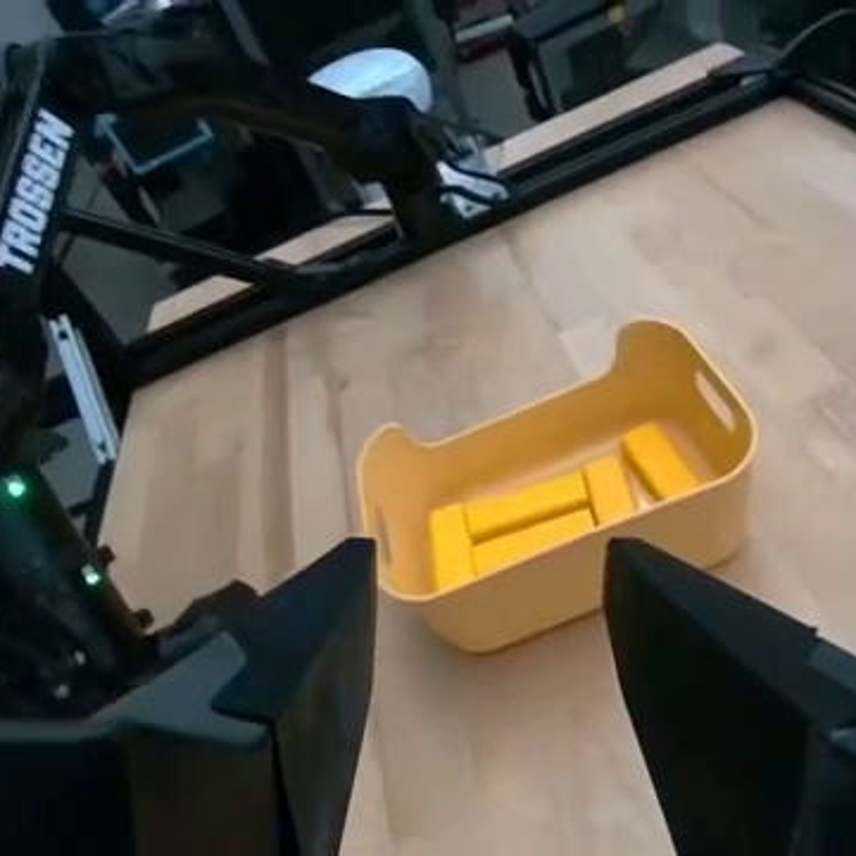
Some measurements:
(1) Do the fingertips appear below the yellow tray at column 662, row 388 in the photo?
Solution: Yes.
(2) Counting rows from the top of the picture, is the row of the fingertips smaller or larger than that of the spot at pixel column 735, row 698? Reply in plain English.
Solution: The row number is smaller for the fingertips.
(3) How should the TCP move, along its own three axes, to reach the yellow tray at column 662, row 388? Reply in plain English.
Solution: Shift 13.2 cm to the right, 8.2 cm down and 34.4 cm forward.
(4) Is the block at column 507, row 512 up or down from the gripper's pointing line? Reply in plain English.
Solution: In the end effector's frame, the vertical direction toward the block at column 507, row 512 is down.
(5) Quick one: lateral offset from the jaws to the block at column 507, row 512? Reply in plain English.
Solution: Should be 3.9 cm to the right.
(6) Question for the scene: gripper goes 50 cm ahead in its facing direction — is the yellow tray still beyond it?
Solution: No
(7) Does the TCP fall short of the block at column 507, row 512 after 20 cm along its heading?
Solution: Yes
